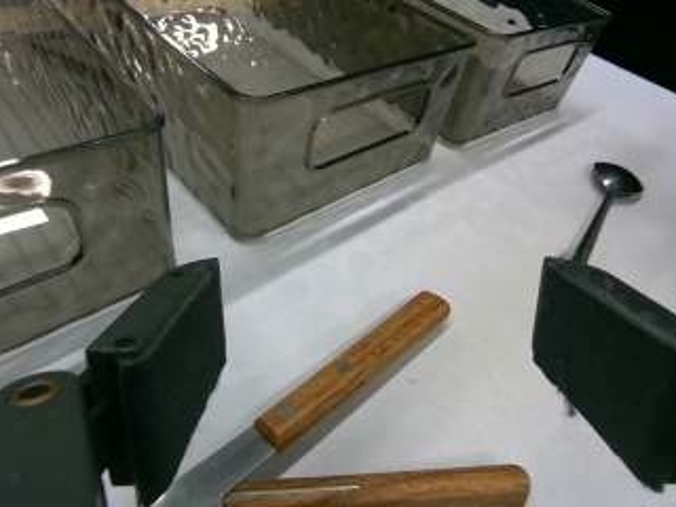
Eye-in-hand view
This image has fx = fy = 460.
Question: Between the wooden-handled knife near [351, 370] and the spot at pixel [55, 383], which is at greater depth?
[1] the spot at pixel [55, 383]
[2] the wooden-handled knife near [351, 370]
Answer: 2

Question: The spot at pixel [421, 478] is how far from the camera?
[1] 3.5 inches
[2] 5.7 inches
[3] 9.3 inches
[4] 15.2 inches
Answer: 2

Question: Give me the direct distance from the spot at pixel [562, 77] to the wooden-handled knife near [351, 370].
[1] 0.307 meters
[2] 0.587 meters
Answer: 1

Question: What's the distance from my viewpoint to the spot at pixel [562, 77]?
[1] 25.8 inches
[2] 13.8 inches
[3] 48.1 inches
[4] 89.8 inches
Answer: 2

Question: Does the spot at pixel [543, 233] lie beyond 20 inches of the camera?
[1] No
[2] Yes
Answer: 1

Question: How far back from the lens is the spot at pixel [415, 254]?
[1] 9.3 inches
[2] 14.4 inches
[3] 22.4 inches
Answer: 1

